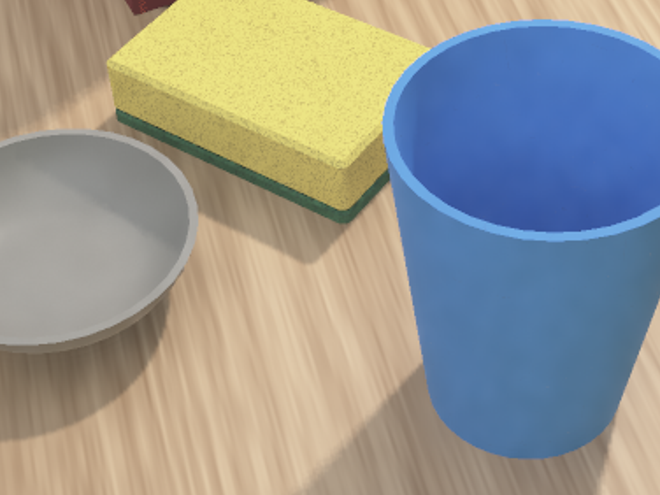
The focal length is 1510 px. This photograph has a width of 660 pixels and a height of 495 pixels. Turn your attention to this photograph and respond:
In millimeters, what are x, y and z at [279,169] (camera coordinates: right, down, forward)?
(-18, -27, 532)

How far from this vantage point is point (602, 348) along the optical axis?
417 mm

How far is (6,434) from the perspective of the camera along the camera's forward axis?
47.4 centimetres

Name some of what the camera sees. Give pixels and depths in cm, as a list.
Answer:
- sponge [265, 90]: 53.8 cm
- bowl [50, 239]: 52.8 cm

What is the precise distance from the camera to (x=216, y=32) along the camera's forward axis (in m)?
0.56

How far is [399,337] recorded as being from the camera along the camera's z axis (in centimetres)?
49.6

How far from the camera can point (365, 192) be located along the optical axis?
0.54 m

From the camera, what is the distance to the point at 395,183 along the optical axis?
1.309 ft

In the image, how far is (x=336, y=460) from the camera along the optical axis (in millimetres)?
462

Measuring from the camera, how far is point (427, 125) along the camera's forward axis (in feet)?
1.42
